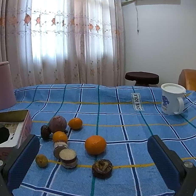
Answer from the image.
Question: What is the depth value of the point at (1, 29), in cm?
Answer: 80.3 cm.

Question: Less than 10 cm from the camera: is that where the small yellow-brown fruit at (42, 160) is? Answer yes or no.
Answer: No.

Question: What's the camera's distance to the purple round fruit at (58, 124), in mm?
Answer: 315 mm.

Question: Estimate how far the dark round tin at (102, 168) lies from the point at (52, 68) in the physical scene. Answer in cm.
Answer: 137.6 cm.

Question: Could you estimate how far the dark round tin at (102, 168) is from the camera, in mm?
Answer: 213 mm.

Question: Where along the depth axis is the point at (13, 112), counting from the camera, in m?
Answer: 0.383 m.

